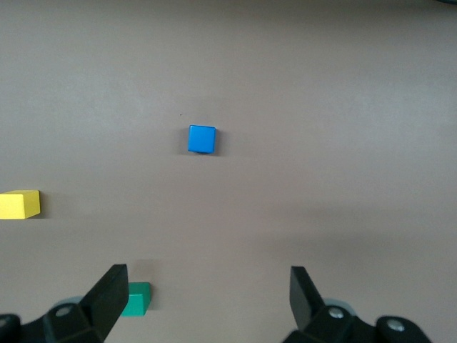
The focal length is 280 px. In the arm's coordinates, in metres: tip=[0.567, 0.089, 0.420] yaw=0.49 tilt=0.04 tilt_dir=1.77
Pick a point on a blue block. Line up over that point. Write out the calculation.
Blue block: at (202, 136)
Spot straight below the gripper: (221, 185)
Offset right in the picture ≈ -0.033 m
Offset up in the picture ≈ 0.102 m
Picture right, in the arm's axes = (cos(yaw), sin(yaw)) = (cos(0.49), sin(0.49)) = (0.882, 0.471)
Picture up, in the arm's axes = (-sin(yaw), cos(yaw)) = (-0.471, 0.882)
Move = offset right × picture right + offset up × picture up = -0.033 × (0.882, 0.471) + 0.102 × (-0.471, 0.882) = (-0.077, 0.074) m
New position = tip + move = (0.567, 0.089) + (-0.077, 0.074) = (0.490, 0.163) m
Length of the move = √((-0.077)² + 0.074²) = 0.107 m
Lined up before moving (within 0.02 m)? 0.107 ≥ 0.02, so no
